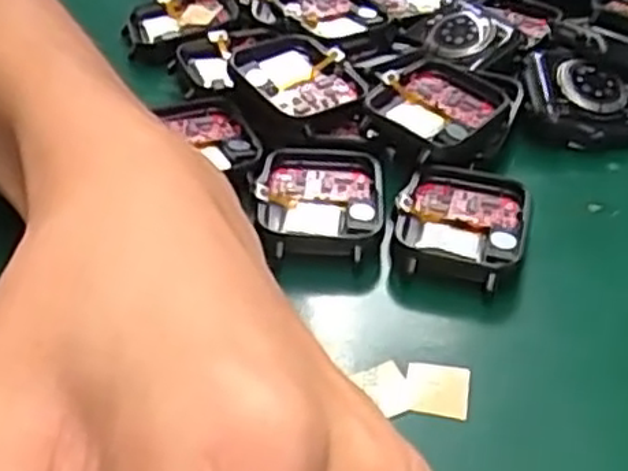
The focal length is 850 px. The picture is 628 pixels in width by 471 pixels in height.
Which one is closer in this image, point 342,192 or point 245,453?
point 245,453

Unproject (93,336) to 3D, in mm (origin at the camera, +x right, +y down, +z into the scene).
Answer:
(-36, 16, 137)

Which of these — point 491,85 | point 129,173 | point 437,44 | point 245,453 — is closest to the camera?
point 245,453

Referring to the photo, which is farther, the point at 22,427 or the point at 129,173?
the point at 129,173

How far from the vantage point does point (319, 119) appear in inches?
10.56

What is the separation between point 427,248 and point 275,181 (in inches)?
2.06

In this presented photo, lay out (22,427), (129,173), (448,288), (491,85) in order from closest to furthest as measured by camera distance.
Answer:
1. (22,427)
2. (129,173)
3. (448,288)
4. (491,85)

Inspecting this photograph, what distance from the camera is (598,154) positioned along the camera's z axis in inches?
11.24

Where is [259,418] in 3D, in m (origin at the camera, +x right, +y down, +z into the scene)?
(-0.007, 0.025, 0.114)

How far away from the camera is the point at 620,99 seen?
0.949ft

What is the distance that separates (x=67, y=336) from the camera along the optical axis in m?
0.14

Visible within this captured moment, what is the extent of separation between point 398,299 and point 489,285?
0.084 feet

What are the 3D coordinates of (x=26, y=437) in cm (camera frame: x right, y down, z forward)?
(-4.6, 3.2, 13.4)

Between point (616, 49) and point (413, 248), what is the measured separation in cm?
12.4

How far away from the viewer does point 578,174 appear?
28.3 cm

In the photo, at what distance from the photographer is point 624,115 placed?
287 mm

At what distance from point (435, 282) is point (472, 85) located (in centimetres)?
8.5

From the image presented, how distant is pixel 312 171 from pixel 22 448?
5.73 inches

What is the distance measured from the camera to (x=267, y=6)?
0.34 metres

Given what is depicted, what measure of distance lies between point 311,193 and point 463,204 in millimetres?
46

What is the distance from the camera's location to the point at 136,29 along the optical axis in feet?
1.12

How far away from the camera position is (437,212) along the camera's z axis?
0.822 feet

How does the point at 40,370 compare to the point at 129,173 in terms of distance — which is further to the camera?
the point at 129,173
